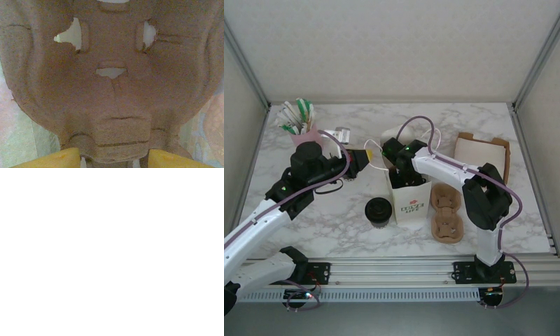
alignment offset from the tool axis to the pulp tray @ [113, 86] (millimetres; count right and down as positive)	-1, -28
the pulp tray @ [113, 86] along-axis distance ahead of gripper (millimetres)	34
